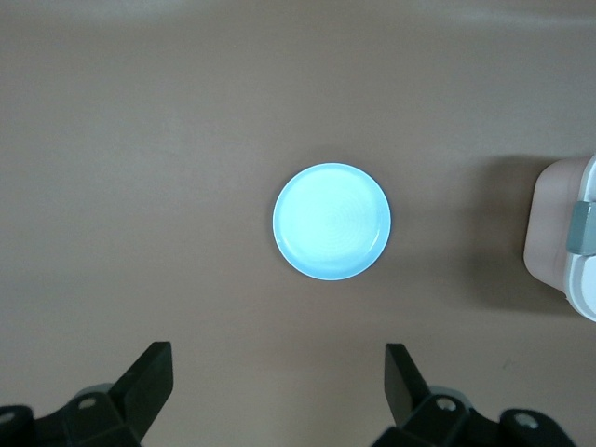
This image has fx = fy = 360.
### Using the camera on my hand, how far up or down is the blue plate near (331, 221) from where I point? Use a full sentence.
To bring the jaws onto the blue plate vertically in the wrist view, the gripper should travel 3.6 cm up.

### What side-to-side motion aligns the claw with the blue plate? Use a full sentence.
The off-center distance of the blue plate from the gripper centerline is 5.8 cm to the right.

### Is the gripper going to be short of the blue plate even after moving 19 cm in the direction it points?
yes

